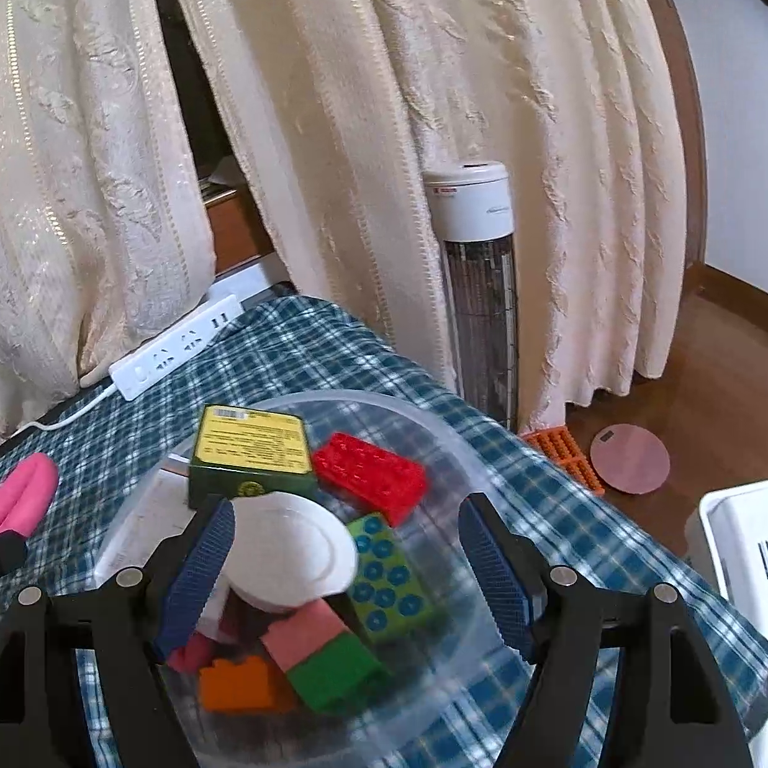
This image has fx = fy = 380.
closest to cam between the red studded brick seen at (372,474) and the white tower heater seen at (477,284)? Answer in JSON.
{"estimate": "red studded brick"}

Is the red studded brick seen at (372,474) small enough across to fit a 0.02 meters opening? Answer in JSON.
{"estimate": false}

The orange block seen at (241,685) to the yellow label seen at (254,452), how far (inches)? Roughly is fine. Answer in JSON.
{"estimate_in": 5}

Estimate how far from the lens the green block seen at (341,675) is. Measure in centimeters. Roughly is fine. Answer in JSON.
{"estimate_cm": 11}

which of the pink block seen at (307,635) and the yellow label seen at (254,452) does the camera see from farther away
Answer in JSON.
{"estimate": "yellow label"}

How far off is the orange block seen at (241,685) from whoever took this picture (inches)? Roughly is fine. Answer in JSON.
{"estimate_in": 4}

